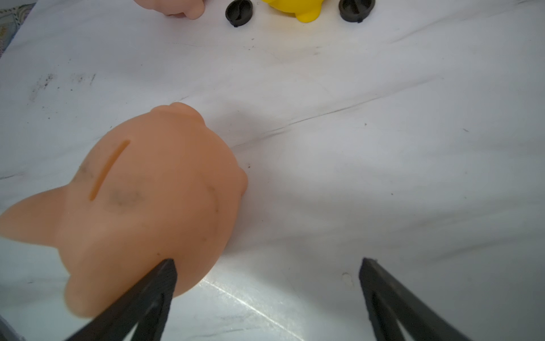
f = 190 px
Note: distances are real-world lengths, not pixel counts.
Distance (the spot at x=357, y=256, the spot at x=100, y=265): 15.9cm.
the spot at x=87, y=205 compared to the spot at x=483, y=247, nearer: The spot at x=87, y=205.
distance from the spot at x=228, y=270 to the spot at x=87, y=205: 12.0cm.
